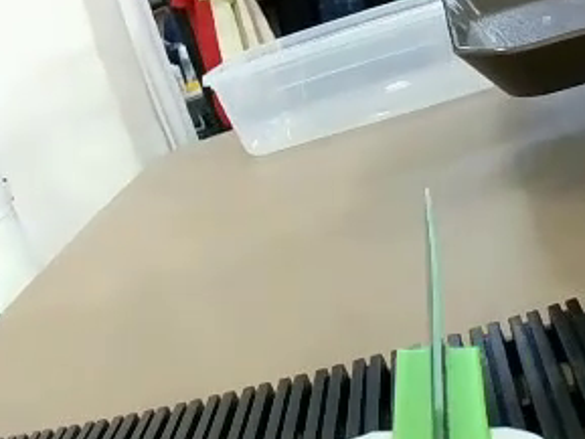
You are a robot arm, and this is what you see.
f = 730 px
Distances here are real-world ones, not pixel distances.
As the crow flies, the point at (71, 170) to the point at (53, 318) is 163.3 centimetres.
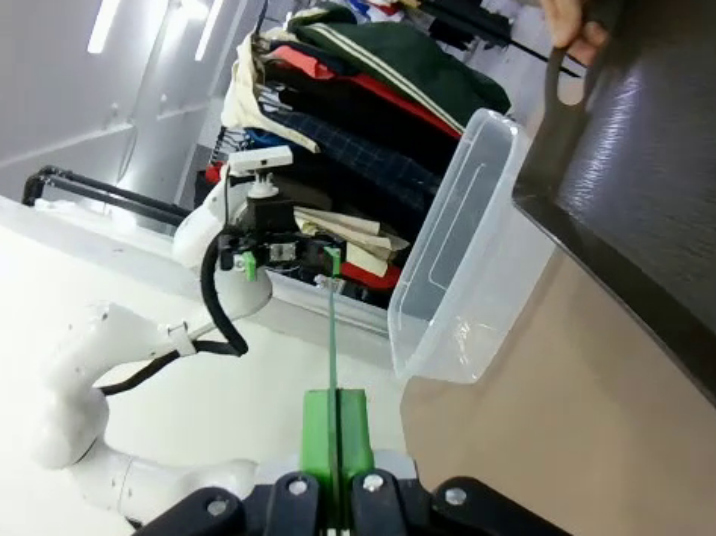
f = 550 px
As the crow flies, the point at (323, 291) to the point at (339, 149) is 80.4 centimetres.
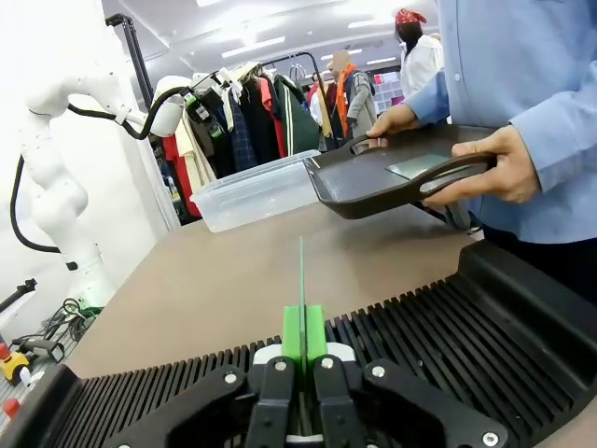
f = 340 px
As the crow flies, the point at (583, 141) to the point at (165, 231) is 219.2 centimetres.
